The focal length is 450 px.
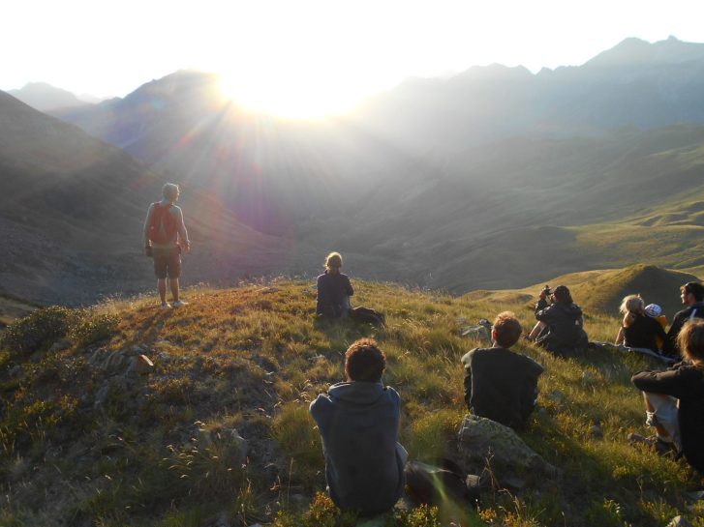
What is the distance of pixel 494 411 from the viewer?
5881mm

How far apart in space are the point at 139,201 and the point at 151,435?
73.8 meters

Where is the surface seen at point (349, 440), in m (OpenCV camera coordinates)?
(-0.03, 1.72, 4.33)

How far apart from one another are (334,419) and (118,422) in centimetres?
374

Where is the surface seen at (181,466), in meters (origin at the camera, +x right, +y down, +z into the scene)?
(-2.02, 2.41, 5.26)

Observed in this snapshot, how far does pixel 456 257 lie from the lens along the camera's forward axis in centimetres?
7846

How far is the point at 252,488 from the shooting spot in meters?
5.07

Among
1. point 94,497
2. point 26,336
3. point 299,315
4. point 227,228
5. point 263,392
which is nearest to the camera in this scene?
point 94,497

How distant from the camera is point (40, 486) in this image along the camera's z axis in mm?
5420

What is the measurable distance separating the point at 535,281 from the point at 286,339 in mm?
55120

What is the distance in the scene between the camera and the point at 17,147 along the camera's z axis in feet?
217

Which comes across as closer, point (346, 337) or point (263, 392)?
point (263, 392)

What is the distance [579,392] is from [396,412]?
4.25m

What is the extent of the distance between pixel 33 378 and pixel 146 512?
4171 mm

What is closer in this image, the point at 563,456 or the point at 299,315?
the point at 563,456

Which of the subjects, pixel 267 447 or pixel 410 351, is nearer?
pixel 267 447

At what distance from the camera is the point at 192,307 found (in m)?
11.4

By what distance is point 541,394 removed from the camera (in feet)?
23.3

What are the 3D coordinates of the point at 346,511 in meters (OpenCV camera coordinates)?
(-0.06, 2.48, 4.47)

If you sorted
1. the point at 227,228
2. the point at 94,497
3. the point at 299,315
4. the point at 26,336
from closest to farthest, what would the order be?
the point at 94,497
the point at 26,336
the point at 299,315
the point at 227,228

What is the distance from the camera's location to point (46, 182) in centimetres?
6101

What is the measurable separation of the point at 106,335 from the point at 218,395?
3.90m

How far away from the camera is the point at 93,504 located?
4.95m
